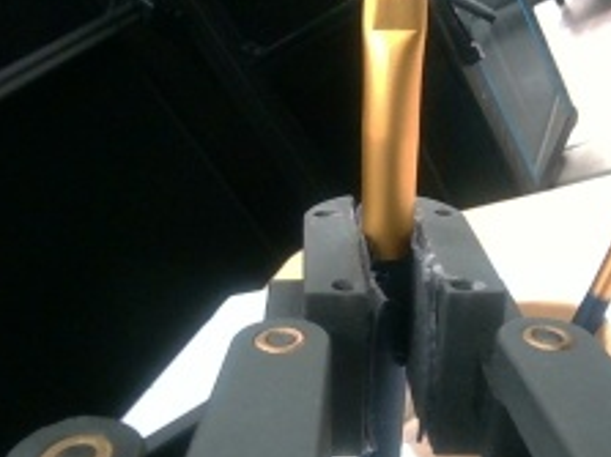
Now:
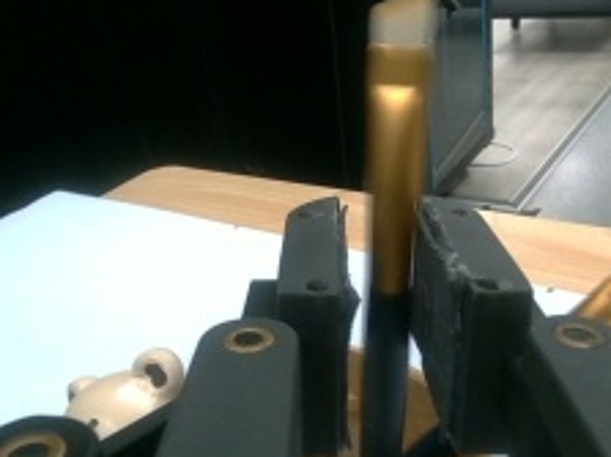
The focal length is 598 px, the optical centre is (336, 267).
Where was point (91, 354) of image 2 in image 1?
hidden
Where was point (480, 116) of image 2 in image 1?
[557, 100]
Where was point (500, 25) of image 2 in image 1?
[544, 9]
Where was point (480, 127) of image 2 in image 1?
[561, 110]
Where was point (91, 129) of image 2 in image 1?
[220, 245]
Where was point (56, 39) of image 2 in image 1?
[171, 183]
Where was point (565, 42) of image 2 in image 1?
out of view
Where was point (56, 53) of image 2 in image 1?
[174, 194]
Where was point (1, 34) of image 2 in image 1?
[131, 195]
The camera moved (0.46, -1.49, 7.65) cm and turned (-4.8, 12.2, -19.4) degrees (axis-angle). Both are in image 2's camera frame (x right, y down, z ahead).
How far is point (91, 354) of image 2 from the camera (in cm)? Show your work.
Same point in image 1: hidden, so can't triangulate
Estimated depth ≈ 29.6 cm
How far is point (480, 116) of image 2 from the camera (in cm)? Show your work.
Same point in image 1: (557, 100)
Lens distortion: small
With the camera's turn undone = (557, 100) rotated by (4.8, -12.2, 19.4) degrees = (475, 117)
Shift in x = 475 - 480 = -5 px, too small to triangulate
Estimated depth ≈ 201.1 cm
